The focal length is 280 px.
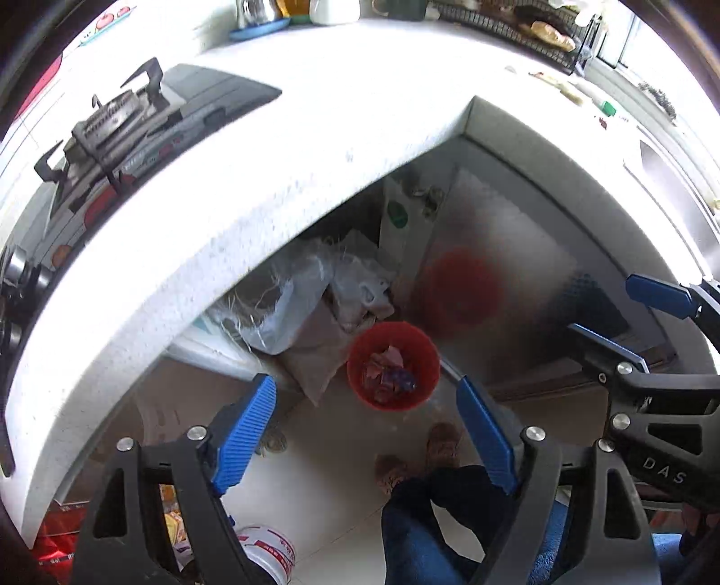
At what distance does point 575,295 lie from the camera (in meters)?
0.252

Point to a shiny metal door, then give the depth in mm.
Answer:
[518,270], 315 mm

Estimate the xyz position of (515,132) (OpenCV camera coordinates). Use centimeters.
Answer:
(13.4, -14.9, 18.2)

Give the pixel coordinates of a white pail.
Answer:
[266, 554]

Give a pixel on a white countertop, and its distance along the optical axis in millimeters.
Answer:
(315, 135), 148 millimeters

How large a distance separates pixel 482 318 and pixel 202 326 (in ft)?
1.475

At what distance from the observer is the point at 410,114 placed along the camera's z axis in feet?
0.523

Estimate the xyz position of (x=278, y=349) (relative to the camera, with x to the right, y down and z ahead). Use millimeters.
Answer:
(-149, 84, 470)

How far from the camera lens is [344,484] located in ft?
2.341

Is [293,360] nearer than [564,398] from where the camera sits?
No

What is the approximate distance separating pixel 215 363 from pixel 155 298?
0.190m

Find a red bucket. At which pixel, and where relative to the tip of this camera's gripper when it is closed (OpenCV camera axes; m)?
(394,371), offset (0.088, 0.158, 0.617)

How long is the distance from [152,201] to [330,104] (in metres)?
0.141

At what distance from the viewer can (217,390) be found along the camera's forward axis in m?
0.336

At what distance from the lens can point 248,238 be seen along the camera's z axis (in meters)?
0.144

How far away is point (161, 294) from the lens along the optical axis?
0.119m

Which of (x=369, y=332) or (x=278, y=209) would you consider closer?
(x=278, y=209)

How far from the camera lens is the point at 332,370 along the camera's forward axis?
2.362ft

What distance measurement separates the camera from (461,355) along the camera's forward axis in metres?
0.657

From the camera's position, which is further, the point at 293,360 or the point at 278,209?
the point at 293,360

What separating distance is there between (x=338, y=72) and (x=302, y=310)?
1.137ft

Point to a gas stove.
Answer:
(113,126)
